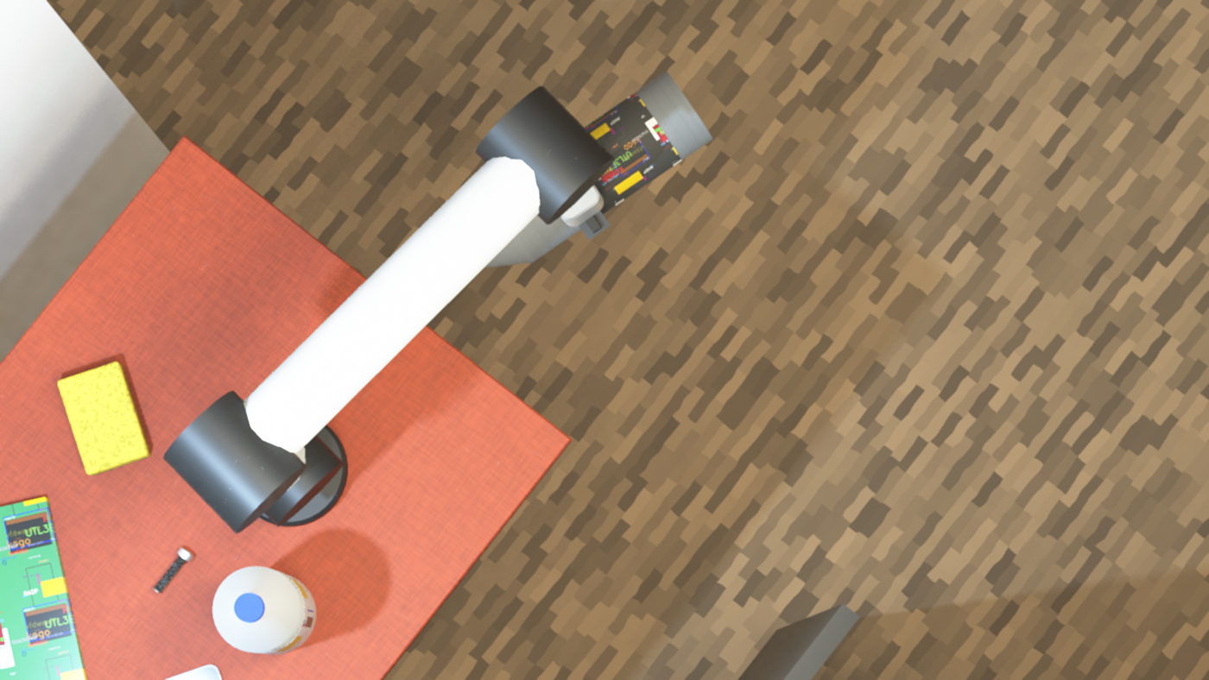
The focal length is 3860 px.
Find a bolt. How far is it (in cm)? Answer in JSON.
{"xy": [174, 569], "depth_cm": 416.9}
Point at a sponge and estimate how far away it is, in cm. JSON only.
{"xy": [104, 418], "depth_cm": 416.6}
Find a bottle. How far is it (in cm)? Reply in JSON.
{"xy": [263, 611], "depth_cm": 387.7}
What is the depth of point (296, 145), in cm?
513.9
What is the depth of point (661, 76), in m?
4.10
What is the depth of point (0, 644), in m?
4.16
